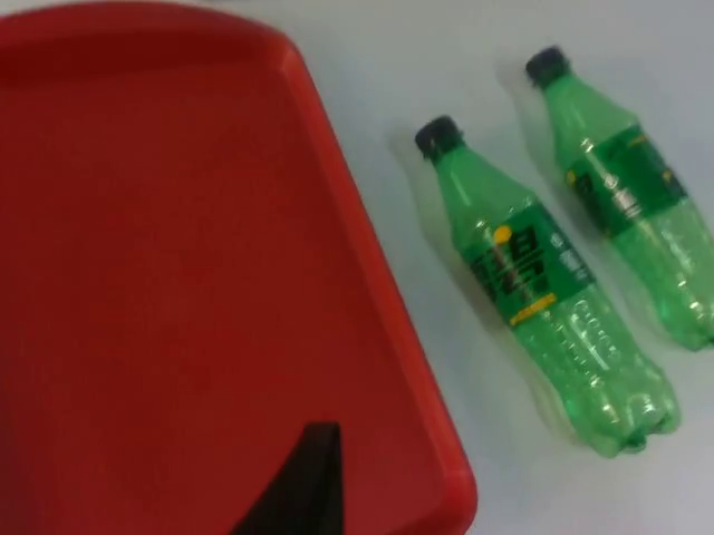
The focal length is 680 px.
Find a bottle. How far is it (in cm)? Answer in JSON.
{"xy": [618, 400], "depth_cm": 39.2}
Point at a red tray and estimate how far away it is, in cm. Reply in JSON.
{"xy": [202, 303], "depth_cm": 38.8}
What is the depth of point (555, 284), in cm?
40.0
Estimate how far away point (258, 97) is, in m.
0.44
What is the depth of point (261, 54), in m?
0.45
